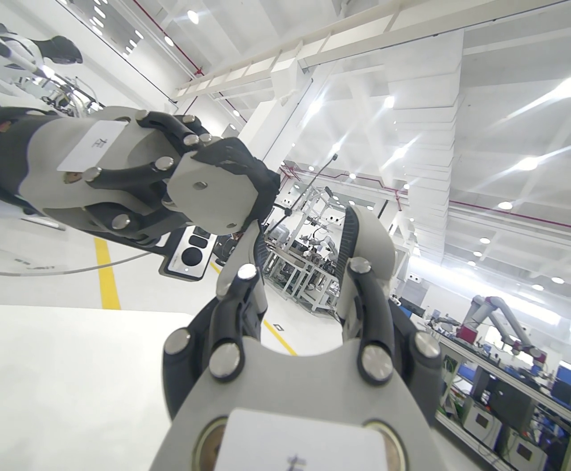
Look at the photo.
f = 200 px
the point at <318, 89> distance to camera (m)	4.434
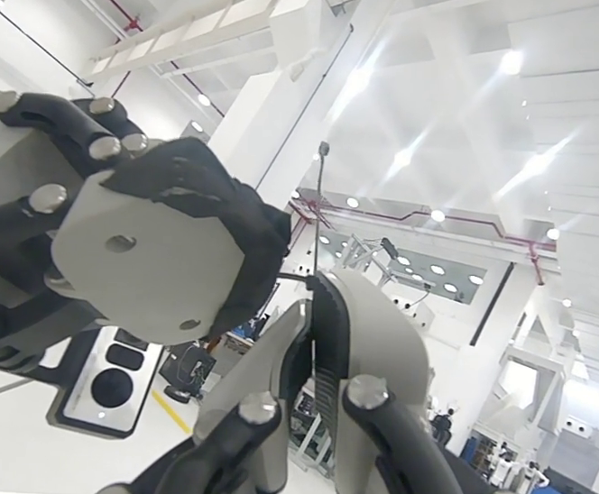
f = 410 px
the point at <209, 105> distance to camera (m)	7.535
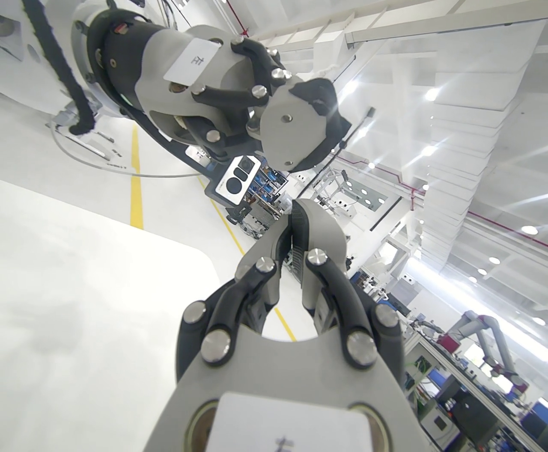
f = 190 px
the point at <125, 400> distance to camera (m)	0.225
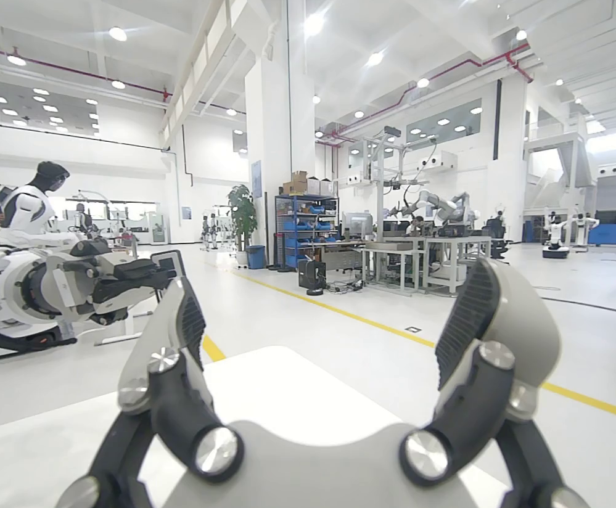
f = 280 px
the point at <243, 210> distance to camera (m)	5.807
